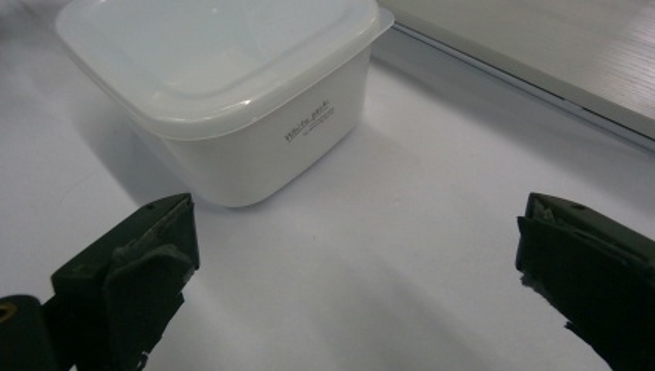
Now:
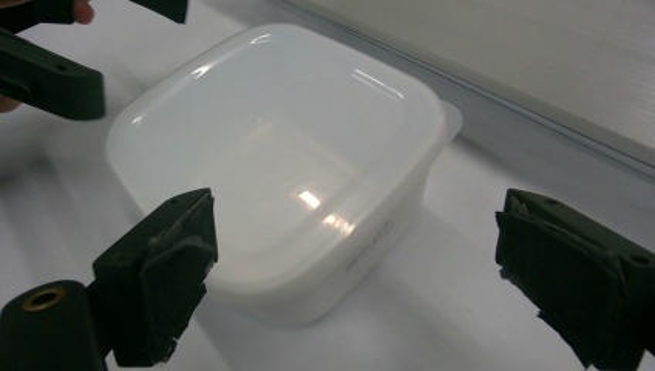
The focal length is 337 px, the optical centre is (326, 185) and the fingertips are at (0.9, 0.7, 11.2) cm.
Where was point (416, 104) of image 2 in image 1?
[354, 3]
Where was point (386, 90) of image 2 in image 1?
out of view
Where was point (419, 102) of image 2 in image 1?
[357, 3]
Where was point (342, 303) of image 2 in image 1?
[284, 193]
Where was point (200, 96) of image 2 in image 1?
out of view
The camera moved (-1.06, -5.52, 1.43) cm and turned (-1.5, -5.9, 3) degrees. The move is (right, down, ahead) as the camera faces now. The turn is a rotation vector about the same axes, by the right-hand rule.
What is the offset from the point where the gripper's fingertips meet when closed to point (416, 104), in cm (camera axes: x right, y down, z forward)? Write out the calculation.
Same point in image 1: (354, 3)
Lens distortion: small
Corrected for the turn = (354, 3) rotated by (1.5, 5.9, -3) degrees = (380, -13)
Shift in y = -13 − 104 = -117 px
Pixels from centre = -13 − 185 = -198 px
Depth = (focal length × move down − pixels from centre × move ahead) / shift = (337 × (-5.52) − (-198) × 1.43) / (-117) = (-1860.24 − (-283.14)) / (-117) = -1577.1 / (-117) = 13.5 cm
Right of the camera = (x − centre x) × depth / focal length = (416 − 326) × 13.5 / 337 = 3.6 cm
Down from the camera = (y − centre y) × depth / focal length = (104 − 185) × 13.5 / 337 = -3.2 cm
Offset = (right, down, depth) − fingertips = (3.6, -3.2, 13.5) − (0.9, 0.7, 11.2) = (2.7, -3.9, 2.3) cm
Between the fingers? no
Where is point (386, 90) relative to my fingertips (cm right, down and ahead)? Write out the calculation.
Same point in image 1: out of view, so can't triangulate
Depth by eye ≈ 13.7 cm
Right of the camera = (x − centre x) × depth / focal length = (386 − 326) × 13.7 / 337 = 2.4 cm
Down from the camera = (y − centre y) × depth / focal length = (90 − 185) × 13.7 / 337 = -3.9 cm
Offset = (right, down, depth) − fingertips = (2.4, -3.9, 13.7) − (0.9, 0.7, 11.2) = (1.5, -4.6, 2.5) cm
Between the fingers? no
